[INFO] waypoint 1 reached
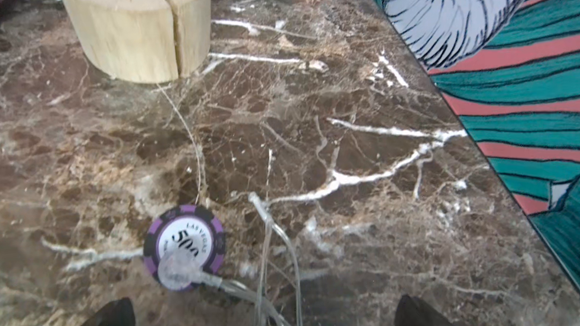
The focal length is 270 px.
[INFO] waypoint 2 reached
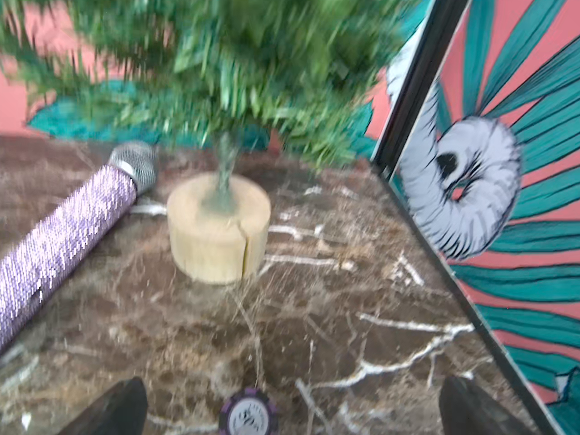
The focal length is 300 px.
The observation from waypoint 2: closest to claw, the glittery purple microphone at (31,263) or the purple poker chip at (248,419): The purple poker chip.
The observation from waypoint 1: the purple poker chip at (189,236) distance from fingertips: 61 mm.
